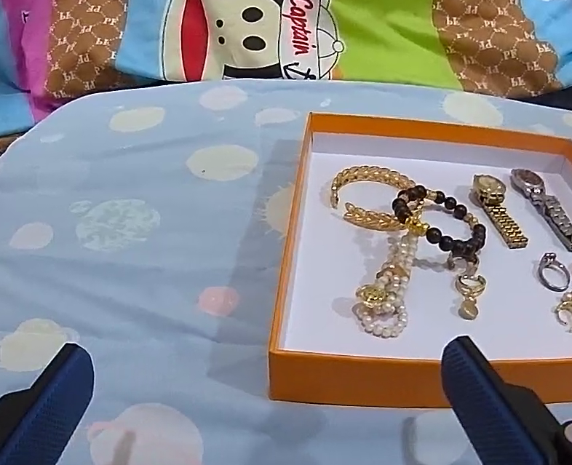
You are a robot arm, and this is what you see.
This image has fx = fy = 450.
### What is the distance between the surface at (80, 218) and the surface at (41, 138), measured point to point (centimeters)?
15.0 cm

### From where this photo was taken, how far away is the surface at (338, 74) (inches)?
19.3 in

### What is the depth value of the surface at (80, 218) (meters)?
0.258 m

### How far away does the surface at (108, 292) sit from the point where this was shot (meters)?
0.210 m

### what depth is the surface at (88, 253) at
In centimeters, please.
23.3 cm

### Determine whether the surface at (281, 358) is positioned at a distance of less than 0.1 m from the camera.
no

